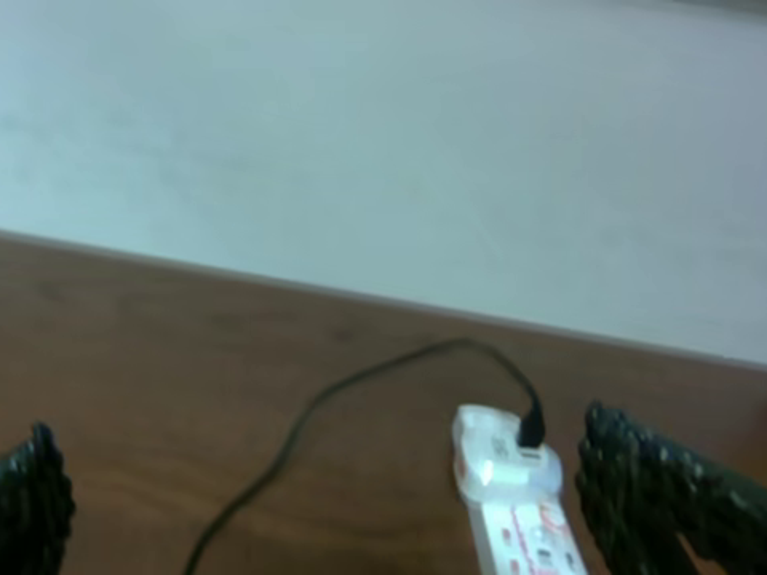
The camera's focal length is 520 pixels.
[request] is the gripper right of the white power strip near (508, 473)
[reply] no
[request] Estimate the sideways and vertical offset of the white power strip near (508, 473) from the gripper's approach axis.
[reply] 13.3 cm to the right, 18.9 cm down
